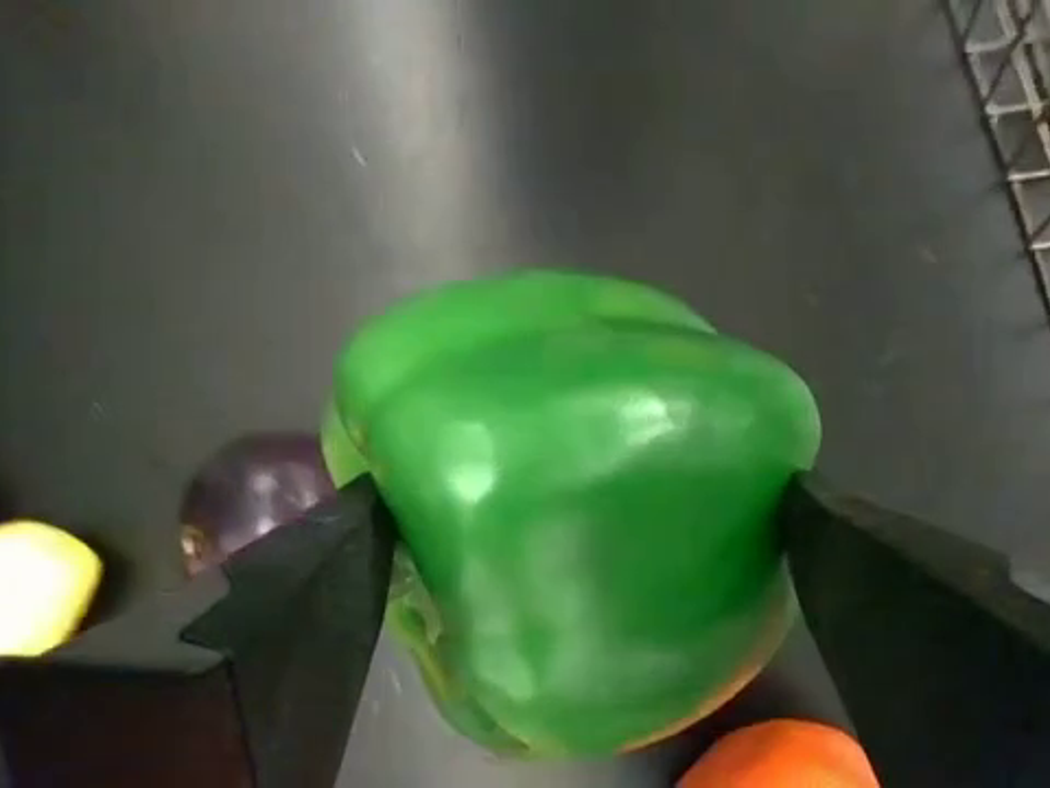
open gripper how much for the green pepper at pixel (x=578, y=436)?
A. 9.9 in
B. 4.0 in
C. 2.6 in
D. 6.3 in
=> C.
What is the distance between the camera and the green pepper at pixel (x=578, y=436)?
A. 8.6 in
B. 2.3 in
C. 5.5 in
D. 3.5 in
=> D.
